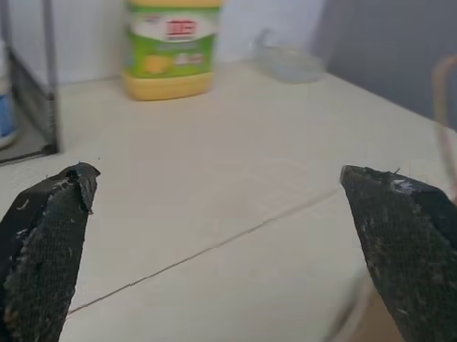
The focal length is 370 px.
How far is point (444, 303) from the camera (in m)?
0.06
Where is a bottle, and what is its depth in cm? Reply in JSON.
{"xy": [174, 2], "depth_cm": 52.4}
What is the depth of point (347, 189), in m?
0.10
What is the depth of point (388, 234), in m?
0.08
